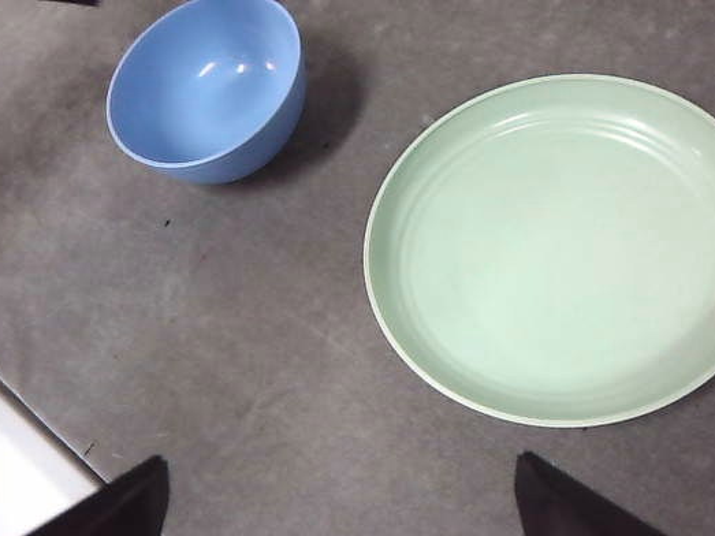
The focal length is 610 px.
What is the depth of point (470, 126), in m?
0.367
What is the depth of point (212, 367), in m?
0.378
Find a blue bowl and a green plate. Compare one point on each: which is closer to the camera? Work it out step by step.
Blue bowl: pixel (204, 101), depth ~ 44.7 cm
Green plate: pixel (566, 242), depth ~ 33.6 cm
Comparison: 33.6 < 44.7
Closer to the camera: green plate
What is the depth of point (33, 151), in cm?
49.2
